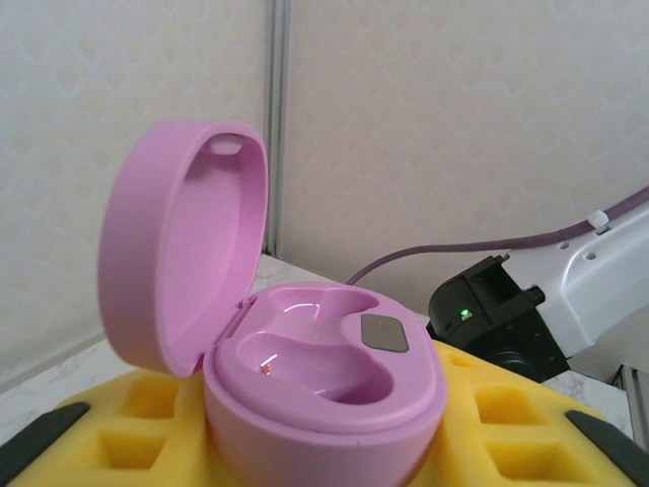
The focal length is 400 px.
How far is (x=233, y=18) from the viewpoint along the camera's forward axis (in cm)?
67.9

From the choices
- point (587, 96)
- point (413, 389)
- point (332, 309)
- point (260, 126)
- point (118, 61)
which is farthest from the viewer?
point (260, 126)

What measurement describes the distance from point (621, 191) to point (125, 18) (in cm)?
74.0

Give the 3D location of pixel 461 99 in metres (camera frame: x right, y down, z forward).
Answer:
(0.231, -0.237, 0.652)

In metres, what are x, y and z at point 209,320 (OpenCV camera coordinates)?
(-0.023, 0.015, 0.079)

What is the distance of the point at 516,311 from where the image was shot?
229 mm

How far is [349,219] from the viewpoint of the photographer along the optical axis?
0.840 m

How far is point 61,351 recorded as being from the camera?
0.573 metres

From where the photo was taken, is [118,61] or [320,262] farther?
[320,262]

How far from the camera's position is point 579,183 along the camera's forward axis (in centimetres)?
60.3

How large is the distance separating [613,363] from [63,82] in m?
0.920

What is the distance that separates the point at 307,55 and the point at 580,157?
51.3 cm

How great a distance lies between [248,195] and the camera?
0.097m

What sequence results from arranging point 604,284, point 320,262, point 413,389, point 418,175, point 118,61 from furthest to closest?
point 320,262
point 418,175
point 118,61
point 604,284
point 413,389

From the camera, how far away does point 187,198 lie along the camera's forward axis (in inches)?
3.00

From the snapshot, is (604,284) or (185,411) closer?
(185,411)

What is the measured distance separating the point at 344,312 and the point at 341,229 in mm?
769

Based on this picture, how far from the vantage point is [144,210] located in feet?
0.166

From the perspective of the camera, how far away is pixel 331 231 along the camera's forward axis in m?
0.872

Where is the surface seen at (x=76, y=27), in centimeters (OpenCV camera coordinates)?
(-29.8, -26.0, 47.3)

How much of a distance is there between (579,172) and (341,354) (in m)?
0.672

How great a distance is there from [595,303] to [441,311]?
9.0cm

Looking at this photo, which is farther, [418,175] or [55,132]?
[418,175]
